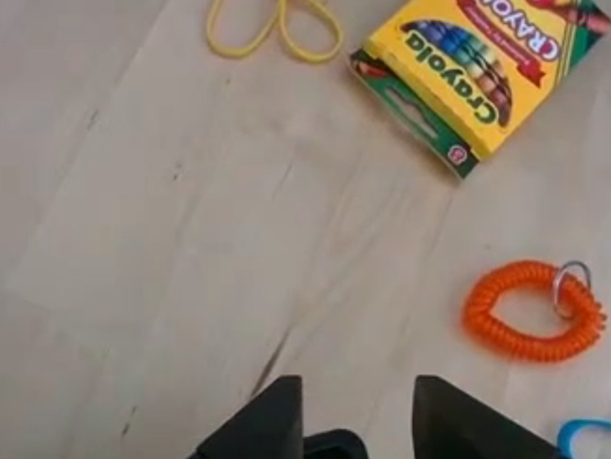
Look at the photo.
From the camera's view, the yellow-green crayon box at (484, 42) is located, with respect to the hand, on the right.
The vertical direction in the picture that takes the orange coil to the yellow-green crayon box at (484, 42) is up.
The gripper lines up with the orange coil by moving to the right.
